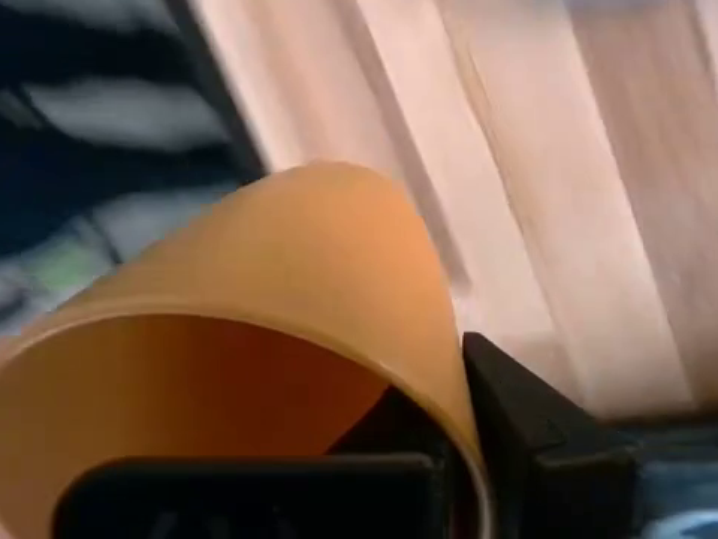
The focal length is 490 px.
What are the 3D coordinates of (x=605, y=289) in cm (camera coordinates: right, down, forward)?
(12.6, 1.0, 23.4)

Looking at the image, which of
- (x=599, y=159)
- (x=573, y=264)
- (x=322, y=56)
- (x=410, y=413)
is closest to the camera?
(x=410, y=413)

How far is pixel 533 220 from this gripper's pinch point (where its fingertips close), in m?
0.157

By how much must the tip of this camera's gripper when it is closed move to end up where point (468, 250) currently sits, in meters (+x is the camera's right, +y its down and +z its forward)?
(0.039, -0.029, 0.159)

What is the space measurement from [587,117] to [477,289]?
0.354 feet

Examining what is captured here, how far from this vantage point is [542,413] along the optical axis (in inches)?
2.58

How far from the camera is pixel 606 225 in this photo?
0.223m

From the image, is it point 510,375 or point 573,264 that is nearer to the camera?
point 510,375

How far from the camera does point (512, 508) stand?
0.212 ft

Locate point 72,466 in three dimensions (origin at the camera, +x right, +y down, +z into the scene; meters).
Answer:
(-0.056, 0.039, 0.102)

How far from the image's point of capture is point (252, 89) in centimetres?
30.5

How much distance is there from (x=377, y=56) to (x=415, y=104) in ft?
0.106

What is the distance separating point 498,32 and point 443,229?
0.342ft

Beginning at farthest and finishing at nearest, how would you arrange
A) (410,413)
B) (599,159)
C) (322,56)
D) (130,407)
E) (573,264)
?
(322,56) > (573,264) > (599,159) > (130,407) > (410,413)

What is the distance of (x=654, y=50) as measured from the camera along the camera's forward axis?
0.623 feet

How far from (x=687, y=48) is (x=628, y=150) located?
0.046 metres

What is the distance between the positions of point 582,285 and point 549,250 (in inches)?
0.98

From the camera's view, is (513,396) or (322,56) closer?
(513,396)

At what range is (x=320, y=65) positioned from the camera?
0.274 metres

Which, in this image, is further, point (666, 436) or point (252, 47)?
point (252, 47)

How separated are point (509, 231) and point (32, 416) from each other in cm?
21.5

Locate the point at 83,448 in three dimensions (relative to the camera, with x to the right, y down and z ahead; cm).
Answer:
(-5.6, 3.6, 10.4)

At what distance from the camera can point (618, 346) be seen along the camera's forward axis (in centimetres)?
24.0

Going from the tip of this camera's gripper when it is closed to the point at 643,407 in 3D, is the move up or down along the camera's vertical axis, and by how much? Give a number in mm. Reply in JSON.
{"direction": "down", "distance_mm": 57}

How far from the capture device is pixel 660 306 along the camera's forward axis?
223mm

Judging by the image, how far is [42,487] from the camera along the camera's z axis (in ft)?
0.316

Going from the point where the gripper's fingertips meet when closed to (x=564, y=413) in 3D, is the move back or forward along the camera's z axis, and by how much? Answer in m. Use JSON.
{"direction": "back", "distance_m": 0.042}
